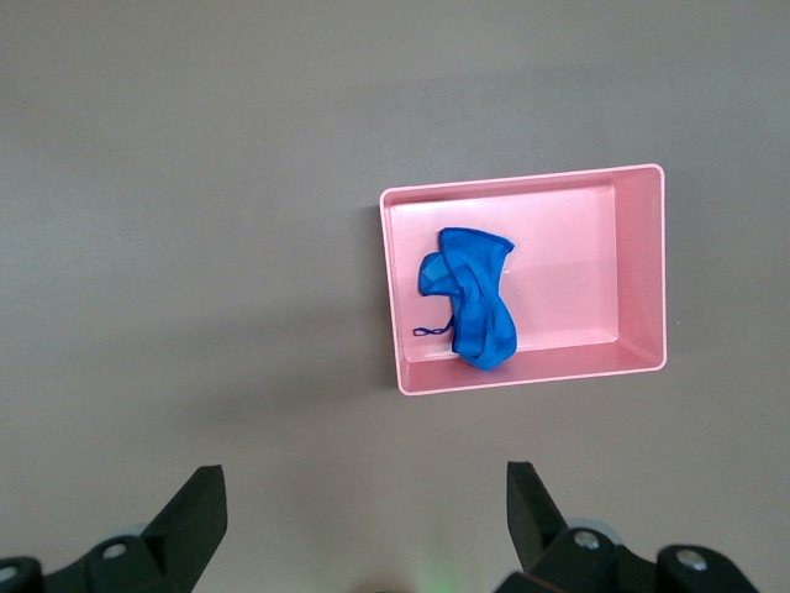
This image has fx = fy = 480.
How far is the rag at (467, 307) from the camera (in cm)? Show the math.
Real size ≈ 16.7 cm
Edge pixels: (464, 360), (473, 229)
Apparent size = √((473 − 464)² + (360 − 229)²) = 131 px
Depth = focal length × real size ÷ apparent size = 480 × 16.7 ÷ 131 = 61.2 cm
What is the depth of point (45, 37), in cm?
58.5
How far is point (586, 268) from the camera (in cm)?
64.0
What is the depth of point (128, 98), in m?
0.60
